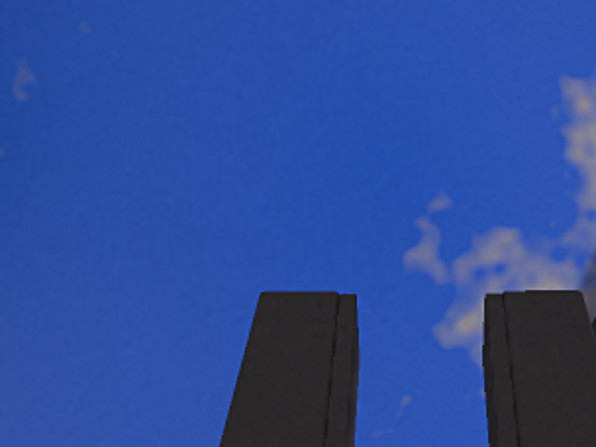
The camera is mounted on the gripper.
Along the camera's viewing axis, the spot at column 55, row 416 is 0.214 meters out.
distance from the spot at column 446, row 200 to the spot at column 55, row 416 is roughly 0.092 meters
The depth of the spot at column 565, row 191 is 0.193 meters.
The estimated depth of the spot at column 446, row 200 from the camera is 0.196 meters.
The spot at column 344, row 259 sits 0.201 meters from the camera.
